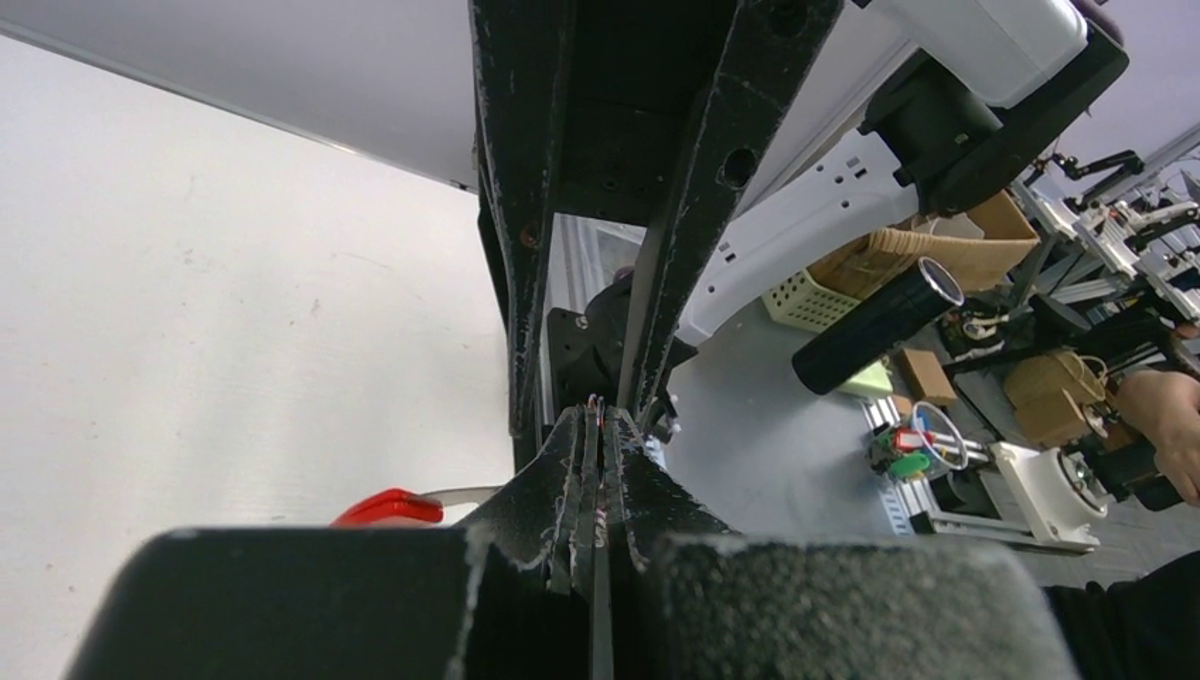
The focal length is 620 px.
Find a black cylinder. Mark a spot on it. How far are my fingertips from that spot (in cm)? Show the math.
Where the fingertips would meet: at (601, 421), depth ≈ 14.9 cm
Black cylinder: at (914, 298), depth ≈ 70.8 cm
Ahead = object depth − fingertip depth = 70.8 − 14.9 = 55.9 cm
Right of the fingertips ≈ 35.6 cm
Down from the fingertips ≈ -7.3 cm
Straight-line distance = √(ahead² + right² + down²) = √(55.9² + 35.6² + (-7.3)²) = 66.7 cm
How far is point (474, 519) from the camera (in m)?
0.082
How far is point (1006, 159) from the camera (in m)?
0.376
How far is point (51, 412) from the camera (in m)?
0.358
